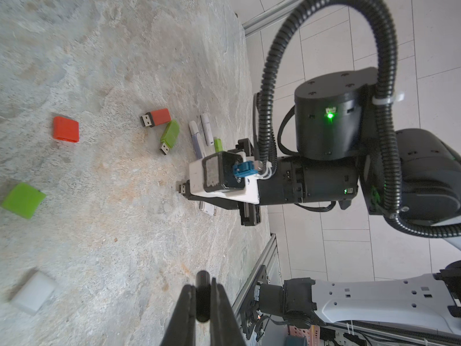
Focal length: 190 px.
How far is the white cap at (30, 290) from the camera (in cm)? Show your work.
True span ≈ 1.8 cm
Edge pixels: (23, 284), (44, 302)
Apparent span = √((44 - 23)² + (302 - 284)²) = 28 px
Distance = focal length × true span / apparent span = 190 × 1.8 / 28 = 12.2 cm
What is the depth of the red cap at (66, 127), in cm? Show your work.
True span ≈ 1.8 cm
Edge pixels: (64, 141), (68, 118)
Apparent span = √((68 - 64)² + (141 - 118)²) = 23 px
Distance = focal length × true span / apparent span = 190 × 1.8 / 23 = 14.9 cm
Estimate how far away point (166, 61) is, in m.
0.281
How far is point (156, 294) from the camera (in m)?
0.224
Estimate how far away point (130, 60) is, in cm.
22.4
